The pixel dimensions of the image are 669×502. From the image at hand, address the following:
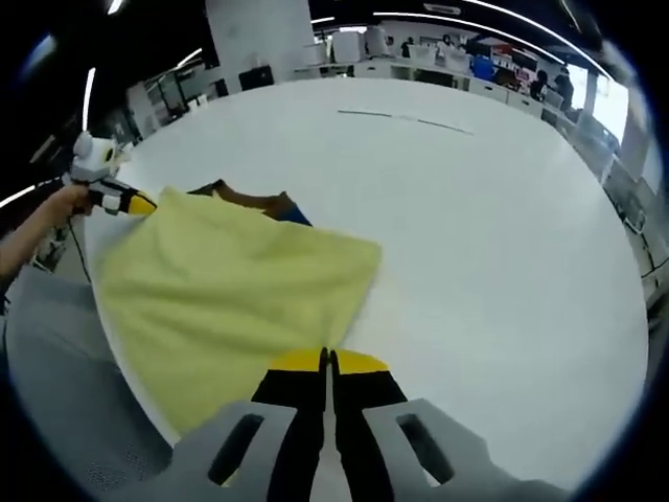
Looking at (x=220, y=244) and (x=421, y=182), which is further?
(x=421, y=182)

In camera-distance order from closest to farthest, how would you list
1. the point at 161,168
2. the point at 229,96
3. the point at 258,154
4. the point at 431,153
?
the point at 431,153
the point at 258,154
the point at 161,168
the point at 229,96

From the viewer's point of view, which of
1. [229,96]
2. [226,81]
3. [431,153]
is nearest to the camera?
[431,153]

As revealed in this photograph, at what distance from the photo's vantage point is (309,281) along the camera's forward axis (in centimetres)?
15.4

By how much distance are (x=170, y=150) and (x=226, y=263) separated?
63.9cm

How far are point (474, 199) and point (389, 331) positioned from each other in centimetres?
17.5

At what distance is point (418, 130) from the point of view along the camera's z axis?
32.4 centimetres

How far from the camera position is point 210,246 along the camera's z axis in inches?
7.53

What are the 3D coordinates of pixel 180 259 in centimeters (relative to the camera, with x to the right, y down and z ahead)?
(-15.1, 0.7, 18.6)

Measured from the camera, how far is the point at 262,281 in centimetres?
15.4

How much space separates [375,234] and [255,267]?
103 mm

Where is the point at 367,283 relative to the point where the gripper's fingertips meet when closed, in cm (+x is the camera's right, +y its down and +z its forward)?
(1.5, -3.3, 2.6)

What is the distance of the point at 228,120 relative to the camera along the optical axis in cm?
55.3

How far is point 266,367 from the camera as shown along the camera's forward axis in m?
0.122

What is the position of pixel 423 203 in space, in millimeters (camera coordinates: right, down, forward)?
(93, -49, 204)

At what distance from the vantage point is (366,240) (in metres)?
0.184

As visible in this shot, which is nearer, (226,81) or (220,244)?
(220,244)

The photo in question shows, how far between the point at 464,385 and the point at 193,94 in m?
6.462

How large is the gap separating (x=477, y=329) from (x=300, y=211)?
0.178 m

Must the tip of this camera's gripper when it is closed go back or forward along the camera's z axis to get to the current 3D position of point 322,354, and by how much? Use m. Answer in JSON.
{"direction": "back", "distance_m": 0.025}

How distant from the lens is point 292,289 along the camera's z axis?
15.2cm

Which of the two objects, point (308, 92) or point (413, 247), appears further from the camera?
point (308, 92)

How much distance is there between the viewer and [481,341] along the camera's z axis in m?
0.116

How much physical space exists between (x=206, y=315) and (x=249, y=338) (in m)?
0.044

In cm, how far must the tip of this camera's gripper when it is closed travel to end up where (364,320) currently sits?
2.0

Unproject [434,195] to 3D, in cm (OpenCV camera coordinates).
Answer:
(11.0, -6.1, 21.1)

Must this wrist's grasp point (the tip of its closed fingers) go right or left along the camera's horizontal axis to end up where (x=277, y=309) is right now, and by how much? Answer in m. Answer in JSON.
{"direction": "left", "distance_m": 0.048}
